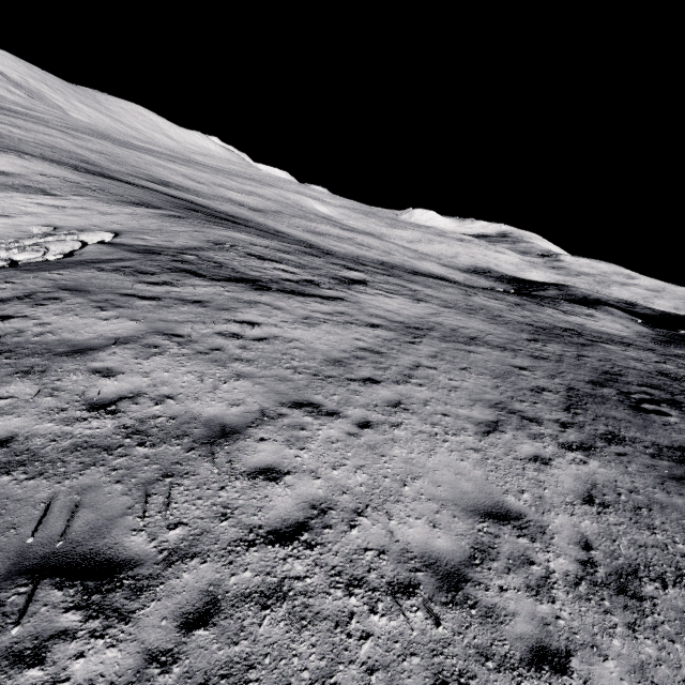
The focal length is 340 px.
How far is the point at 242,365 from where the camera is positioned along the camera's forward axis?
8.02 meters

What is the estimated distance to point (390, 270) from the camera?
2739 centimetres

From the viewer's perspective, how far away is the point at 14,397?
5.86 metres

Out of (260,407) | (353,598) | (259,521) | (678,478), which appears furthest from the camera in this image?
(678,478)

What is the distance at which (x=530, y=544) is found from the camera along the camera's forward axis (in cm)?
533

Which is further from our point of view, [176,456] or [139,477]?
[176,456]

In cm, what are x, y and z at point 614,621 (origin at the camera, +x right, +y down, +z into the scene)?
(360, 368, 452)

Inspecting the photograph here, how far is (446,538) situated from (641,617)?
106 inches

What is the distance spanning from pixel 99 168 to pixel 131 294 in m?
53.9

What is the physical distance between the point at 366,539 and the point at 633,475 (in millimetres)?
6725

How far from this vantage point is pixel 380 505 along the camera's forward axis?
17.4 feet

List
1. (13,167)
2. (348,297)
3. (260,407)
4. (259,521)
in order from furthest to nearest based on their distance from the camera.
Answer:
(13,167) > (348,297) > (260,407) > (259,521)

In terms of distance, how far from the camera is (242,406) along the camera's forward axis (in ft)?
22.1

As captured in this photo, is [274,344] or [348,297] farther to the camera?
[348,297]

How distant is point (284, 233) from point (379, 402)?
5152cm

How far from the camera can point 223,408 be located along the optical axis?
6.57 m

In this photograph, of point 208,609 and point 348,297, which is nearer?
point 208,609

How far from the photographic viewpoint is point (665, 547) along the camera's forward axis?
5.85 m

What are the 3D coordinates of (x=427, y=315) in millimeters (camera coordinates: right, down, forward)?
(4196, -1346, 16891)

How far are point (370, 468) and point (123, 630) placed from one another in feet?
12.4

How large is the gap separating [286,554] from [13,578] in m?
2.78

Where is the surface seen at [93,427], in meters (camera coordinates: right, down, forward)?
(-4.08, 1.39, 5.61)

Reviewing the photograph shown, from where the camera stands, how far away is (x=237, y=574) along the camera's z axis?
3.98 meters
